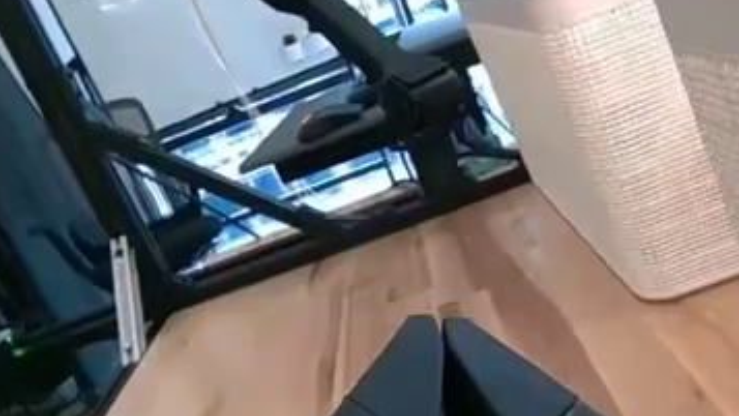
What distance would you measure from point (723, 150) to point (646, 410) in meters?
0.18

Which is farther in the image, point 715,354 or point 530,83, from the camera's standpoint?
point 530,83

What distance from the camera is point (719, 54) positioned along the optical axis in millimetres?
192

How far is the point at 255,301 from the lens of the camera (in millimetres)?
734

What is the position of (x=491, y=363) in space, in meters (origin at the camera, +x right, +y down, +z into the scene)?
(0.016, 0.020, 0.085)

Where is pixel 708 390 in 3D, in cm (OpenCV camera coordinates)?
(17.9, 9.6, 34.5)

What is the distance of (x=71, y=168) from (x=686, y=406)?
65.6 cm

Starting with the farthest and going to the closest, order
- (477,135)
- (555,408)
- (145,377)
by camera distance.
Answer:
(477,135), (145,377), (555,408)

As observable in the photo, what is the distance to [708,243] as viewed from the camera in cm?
41.4

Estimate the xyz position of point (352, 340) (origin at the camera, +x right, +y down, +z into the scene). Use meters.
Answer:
(-0.013, 0.110, 0.557)

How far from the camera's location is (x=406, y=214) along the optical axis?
2.528 ft

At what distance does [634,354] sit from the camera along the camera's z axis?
1.301 feet

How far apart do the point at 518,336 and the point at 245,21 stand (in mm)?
3186

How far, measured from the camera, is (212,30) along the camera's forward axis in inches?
133.54

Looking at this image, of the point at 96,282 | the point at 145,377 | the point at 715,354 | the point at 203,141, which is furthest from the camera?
the point at 203,141

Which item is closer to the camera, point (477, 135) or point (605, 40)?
point (605, 40)

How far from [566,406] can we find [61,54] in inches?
30.56

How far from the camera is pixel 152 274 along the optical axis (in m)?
0.79

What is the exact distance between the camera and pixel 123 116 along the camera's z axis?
2850 mm

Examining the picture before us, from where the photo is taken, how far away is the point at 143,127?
2.99m

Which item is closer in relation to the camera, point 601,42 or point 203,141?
point 601,42

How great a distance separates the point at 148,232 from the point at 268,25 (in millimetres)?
2803

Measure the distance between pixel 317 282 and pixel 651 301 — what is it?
0.37 meters
